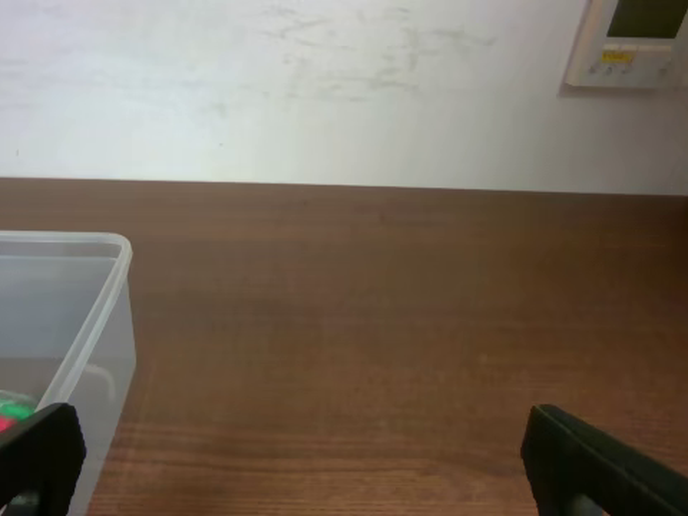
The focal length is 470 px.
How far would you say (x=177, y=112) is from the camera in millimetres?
570

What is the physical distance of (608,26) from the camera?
576mm

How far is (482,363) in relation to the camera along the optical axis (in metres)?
0.364

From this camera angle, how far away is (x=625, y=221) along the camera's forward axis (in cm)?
61.2

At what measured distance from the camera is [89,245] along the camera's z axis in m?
0.274

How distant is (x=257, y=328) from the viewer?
372 mm

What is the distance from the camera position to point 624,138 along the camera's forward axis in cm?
65.3

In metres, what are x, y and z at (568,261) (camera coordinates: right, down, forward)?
(0.233, 0.004, 0.509)

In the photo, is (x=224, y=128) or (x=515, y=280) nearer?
(x=515, y=280)

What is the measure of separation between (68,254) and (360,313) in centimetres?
23.1

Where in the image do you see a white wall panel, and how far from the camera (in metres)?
(662, 42), 0.593 metres

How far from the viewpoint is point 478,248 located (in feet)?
1.696

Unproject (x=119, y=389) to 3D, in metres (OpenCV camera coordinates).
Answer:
(-0.141, 0.083, 0.280)

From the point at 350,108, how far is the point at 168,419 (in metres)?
0.440

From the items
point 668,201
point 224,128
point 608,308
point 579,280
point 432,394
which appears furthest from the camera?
point 668,201

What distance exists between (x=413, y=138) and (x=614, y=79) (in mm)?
254

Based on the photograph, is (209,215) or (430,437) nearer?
(430,437)

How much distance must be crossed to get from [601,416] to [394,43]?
446mm
